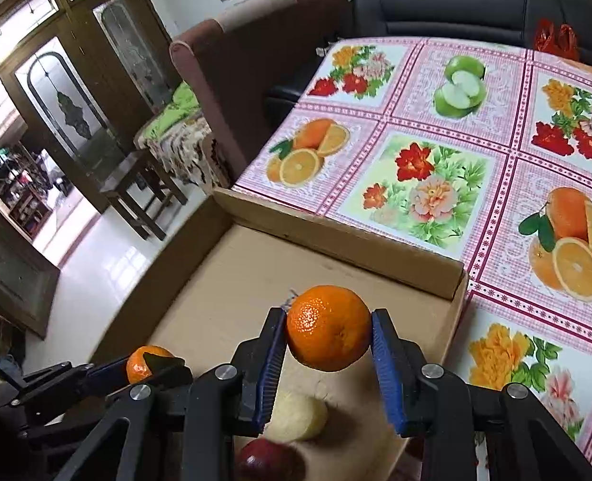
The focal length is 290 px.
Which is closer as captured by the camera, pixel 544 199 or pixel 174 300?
pixel 544 199

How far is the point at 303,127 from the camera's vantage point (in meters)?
0.298

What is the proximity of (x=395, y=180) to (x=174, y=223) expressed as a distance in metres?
1.781

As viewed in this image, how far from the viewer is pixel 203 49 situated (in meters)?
0.877

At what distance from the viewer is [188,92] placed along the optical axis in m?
1.908

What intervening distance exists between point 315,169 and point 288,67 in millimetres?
1160

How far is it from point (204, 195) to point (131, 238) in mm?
688

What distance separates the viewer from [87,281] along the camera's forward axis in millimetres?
1885

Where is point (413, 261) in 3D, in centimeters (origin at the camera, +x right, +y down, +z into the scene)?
(6.3, 1.1, 14.9)

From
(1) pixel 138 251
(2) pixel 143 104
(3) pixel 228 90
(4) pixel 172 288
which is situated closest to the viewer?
(4) pixel 172 288

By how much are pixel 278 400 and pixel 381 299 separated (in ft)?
0.285

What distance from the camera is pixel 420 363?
8.0 centimetres

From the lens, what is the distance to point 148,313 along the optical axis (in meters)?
0.217

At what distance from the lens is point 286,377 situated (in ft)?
0.532

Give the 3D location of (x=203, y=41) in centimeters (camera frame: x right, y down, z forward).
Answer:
(-35.9, -72.3, 86.1)

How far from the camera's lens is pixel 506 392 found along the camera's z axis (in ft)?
0.192

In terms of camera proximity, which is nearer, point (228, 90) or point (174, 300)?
point (174, 300)
